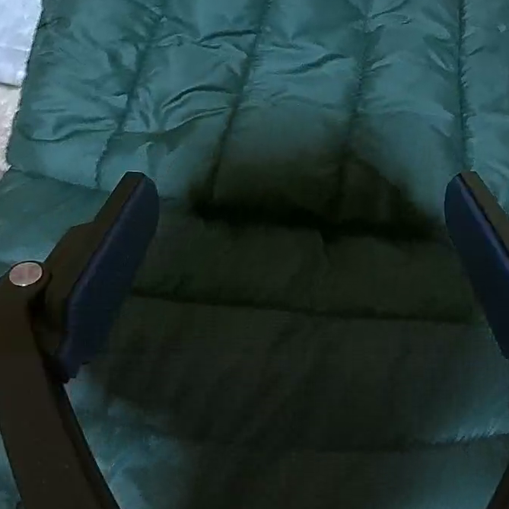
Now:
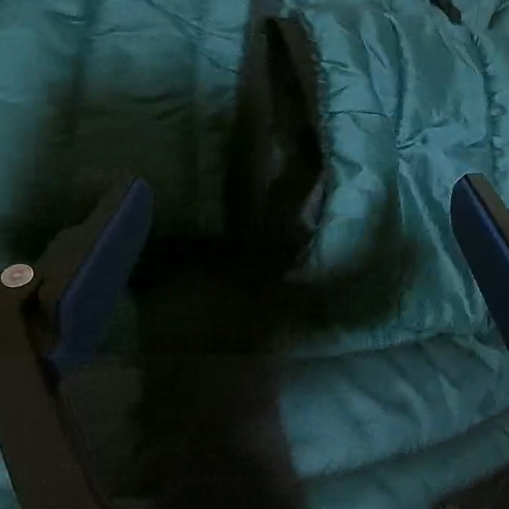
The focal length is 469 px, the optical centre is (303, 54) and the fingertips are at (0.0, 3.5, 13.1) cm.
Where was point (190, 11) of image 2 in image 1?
out of view
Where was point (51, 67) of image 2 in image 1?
[439, 83]
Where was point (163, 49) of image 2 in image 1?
out of view
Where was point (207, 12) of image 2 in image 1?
out of view
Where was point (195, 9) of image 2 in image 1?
out of view
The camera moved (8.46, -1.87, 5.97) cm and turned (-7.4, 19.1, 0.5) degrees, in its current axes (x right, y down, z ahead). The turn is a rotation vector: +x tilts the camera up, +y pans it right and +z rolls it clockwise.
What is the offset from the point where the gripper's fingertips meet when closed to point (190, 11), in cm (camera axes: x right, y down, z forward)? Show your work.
Same point in image 1: out of view, so can't triangulate
Estimated depth ≈ 19.7 cm
Right of the camera = (x - centre x) · depth / focal length = (190 - 303) · 19.7 / 469 = -4.7 cm
Down from the camera = (y - centre y) · depth / focal length = (11 - 54) · 19.7 / 469 = -1.8 cm
Offset = (right, down, depth) - fingertips = (-4.7, -1.8, 19.7) - (0.0, 3.5, 13.1) = (-4.7, -5.3, 6.6) cm
Is that point where the fingertips would close? no
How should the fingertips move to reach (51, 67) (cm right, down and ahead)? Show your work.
Same point in image 1: (439, 83)
Lens distortion: too large to triangulate
Estimated depth ≈ 15.6 cm
Right of the camera ≈ -9.3 cm
Down from the camera ≈ 0.5 cm
Offset = (right, down, depth) - fingertips = (-9.3, 0.5, 15.6) - (0.0, 3.5, 13.1) = (-9.3, -3.0, 2.5) cm
Is that point where the fingertips would close? no
